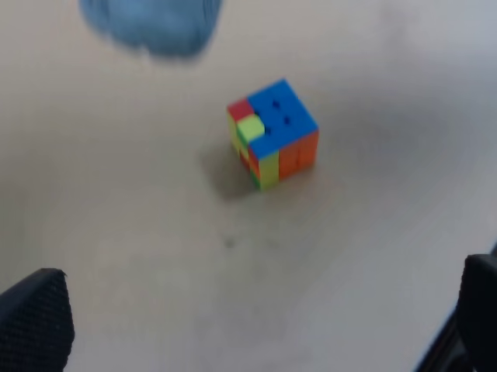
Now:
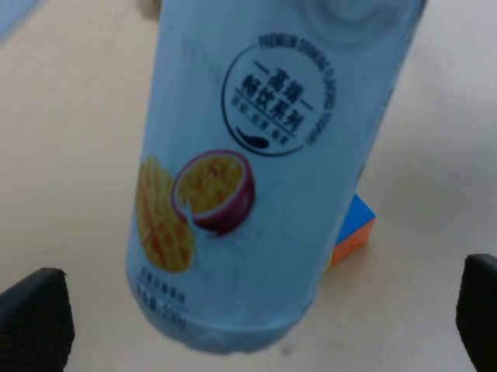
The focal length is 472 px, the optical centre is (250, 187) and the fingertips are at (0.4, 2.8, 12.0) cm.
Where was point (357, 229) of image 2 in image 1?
[302, 139]
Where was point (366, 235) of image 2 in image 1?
[313, 153]
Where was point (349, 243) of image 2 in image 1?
[294, 156]
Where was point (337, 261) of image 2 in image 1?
[284, 175]
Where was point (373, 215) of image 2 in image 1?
[315, 127]
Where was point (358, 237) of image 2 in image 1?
[303, 152]
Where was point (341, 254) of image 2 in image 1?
[287, 167]
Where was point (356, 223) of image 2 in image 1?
[300, 131]
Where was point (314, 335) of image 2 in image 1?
[254, 234]
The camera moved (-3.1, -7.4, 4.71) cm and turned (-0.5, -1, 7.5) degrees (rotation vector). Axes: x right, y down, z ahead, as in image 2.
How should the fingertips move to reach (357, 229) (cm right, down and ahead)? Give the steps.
Same point in image 1: (302, 139)
Lens distortion: small
Corrected for the turn = (302, 139) rotated by (0.5, 1, -7.5) degrees = (303, 128)
Disparity in y = 128 − 229 = -101 px
Pixels from centre = 128 − 187 = -59 px
Depth = (focal length × move down − pixels from centre × move ahead) / disparity = (472 × (-7.4) − (-59) × 4.71) / (-101) = (-3492.8 − (-277.89)) / (-101) = -3214.91 / (-101) = 31.8 cm
Right of the camera = (x − centre x) × depth / focal length = (357 − 250) × 31.8 / 472 = 7.2 cm
Down from the camera = (y − centre y) × depth / focal length = (229 − 187) × 31.8 / 472 = 2.8 cm
Offset = (right, down, depth) − fingertips = (7.2, 2.8, 31.8) − (0.4, 2.8, 12.0) = (6.8, 0.0, 19.8) cm
Between the fingers? no
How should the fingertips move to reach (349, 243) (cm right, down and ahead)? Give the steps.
Same point in image 1: (294, 156)
Lens distortion: small
Corrected for the turn = (294, 156) rotated by (0.5, 1, -7.5) degrees = (298, 146)
Disparity in y = 146 − 243 = -97 px
Pixels from centre = 146 − 187 = -41 px
Depth = (focal length × move down − pixels from centre × move ahead) / disparity = (472 × (-7.4) − (-41) × 4.71) / (-97) = (-3492.8 − (-193.11)) / (-97) = -3299.69 / (-97) = 34.0 cm
Right of the camera = (x − centre x) × depth / focal length = (349 − 250) × 34.0 / 472 = 7.1 cm
Down from the camera = (y − centre y) × depth / focal length = (243 − 187) × 34.0 / 472 = 4.0 cm
Offset = (right, down, depth) − fingertips = (7.1, 4.0, 34.0) − (0.4, 2.8, 12.0) = (6.7, 1.2, 22.0) cm
Between the fingers? no
